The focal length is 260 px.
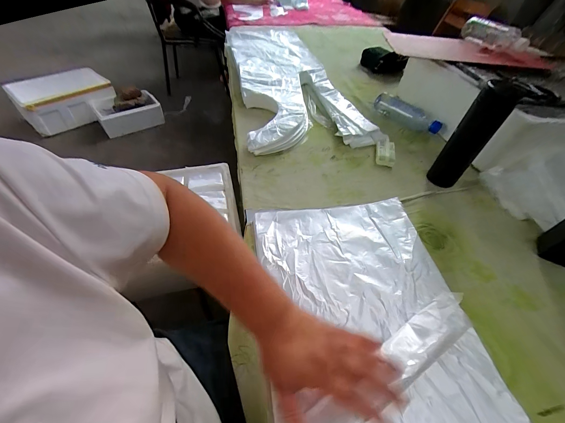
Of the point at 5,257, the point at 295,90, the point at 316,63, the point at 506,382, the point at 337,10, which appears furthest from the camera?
the point at 337,10

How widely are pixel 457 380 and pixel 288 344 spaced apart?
236 mm

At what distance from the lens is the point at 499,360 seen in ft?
1.198

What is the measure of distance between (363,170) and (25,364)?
61.8 cm

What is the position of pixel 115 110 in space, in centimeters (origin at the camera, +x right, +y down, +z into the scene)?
(-106.1, -64.6, 162.8)

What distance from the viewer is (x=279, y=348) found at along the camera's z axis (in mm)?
295

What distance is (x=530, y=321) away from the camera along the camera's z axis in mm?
401

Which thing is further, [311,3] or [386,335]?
[311,3]

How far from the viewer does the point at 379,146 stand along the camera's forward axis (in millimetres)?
684

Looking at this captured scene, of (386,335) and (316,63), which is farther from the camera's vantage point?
(316,63)

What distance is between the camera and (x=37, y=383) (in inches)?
6.00

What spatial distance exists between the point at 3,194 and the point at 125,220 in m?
0.087

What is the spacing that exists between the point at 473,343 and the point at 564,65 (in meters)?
0.869

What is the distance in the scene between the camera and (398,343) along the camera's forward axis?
348 mm

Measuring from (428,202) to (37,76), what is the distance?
213.2cm

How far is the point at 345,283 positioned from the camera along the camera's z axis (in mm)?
420

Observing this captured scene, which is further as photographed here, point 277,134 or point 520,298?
point 277,134

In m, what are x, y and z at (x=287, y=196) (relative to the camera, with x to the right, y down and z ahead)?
(0.011, -0.033, 0.561)

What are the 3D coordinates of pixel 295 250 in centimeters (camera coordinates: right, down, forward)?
(2.3, 6.9, 45.6)

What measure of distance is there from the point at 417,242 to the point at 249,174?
0.386 meters

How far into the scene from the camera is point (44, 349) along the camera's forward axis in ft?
0.532

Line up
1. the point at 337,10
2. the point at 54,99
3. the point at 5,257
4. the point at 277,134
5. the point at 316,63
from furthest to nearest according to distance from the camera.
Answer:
the point at 337,10
the point at 54,99
the point at 316,63
the point at 277,134
the point at 5,257

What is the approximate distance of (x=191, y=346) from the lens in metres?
0.440
